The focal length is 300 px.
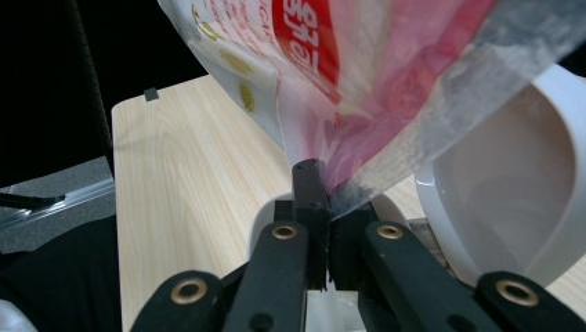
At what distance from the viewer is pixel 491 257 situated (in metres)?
0.098

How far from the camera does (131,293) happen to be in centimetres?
23.9

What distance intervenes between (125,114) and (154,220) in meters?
0.262

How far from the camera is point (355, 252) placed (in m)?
0.080

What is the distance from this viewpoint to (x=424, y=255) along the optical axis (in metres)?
0.065

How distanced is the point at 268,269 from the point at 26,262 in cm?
43.7

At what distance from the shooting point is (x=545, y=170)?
0.238 feet

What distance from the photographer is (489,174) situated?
0.318 feet

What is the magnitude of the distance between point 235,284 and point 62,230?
4.585 feet

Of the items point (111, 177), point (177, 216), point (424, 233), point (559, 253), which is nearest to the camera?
point (559, 253)

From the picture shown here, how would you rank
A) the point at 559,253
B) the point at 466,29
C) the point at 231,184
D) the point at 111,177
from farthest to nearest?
the point at 111,177
the point at 231,184
the point at 559,253
the point at 466,29

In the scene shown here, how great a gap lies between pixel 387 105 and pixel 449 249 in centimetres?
7.7

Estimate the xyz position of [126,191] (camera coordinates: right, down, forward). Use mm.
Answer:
(-186, 29, 335)

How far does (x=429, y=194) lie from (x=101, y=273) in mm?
368

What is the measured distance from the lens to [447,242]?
0.399ft

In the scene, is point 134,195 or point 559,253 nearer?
point 559,253

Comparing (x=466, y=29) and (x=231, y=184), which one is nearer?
(x=466, y=29)

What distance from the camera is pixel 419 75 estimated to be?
0.202 feet

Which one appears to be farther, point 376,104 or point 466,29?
point 376,104

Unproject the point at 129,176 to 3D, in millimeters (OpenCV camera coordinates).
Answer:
(-194, 12, 355)

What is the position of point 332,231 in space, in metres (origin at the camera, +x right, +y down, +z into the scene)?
(0.011, 0.018, 0.084)

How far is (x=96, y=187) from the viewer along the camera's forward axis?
1298mm

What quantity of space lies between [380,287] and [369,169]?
29 mm
